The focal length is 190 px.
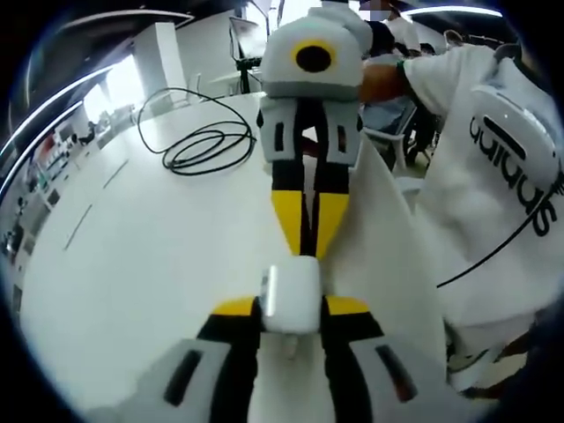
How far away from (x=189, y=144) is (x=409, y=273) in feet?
1.32

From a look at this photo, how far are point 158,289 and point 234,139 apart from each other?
28.0 cm

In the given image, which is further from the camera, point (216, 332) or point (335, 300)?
point (335, 300)

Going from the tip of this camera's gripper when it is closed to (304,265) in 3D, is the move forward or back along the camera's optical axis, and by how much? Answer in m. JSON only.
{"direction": "back", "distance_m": 0.021}

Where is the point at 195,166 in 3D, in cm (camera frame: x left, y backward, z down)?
(14.8, -27.2, -7.3)

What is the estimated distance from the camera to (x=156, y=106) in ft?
7.74

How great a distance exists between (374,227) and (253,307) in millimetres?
130

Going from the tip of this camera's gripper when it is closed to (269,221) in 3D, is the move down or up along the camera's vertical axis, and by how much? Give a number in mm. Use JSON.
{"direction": "up", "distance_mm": 40}

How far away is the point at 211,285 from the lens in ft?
0.46

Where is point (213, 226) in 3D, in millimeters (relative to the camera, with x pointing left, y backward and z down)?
(76, -185, 16)

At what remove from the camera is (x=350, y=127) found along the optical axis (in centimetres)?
12.6

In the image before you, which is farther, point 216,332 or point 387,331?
point 387,331

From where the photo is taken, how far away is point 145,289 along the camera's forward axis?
0.13 m

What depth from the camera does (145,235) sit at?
7.11 inches

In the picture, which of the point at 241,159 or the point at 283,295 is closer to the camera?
the point at 283,295

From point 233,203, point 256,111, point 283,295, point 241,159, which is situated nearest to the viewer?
point 283,295

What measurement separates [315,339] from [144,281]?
17.0 cm

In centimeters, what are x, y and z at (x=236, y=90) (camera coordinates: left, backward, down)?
(65.7, -205.1, -162.3)

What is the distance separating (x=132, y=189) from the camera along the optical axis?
25.3 cm

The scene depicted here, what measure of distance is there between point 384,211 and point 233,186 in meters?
0.18

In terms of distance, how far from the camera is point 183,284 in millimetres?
141

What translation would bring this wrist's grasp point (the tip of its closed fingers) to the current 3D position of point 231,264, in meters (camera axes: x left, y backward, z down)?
(0.045, -0.029, -0.003)

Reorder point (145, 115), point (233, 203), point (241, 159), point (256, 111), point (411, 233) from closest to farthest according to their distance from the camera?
point (411, 233), point (233, 203), point (241, 159), point (256, 111), point (145, 115)

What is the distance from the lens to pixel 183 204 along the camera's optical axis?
211 mm

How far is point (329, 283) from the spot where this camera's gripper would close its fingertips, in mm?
38

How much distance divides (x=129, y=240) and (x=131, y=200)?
0.310 ft

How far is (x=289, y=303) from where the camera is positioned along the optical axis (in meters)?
0.09
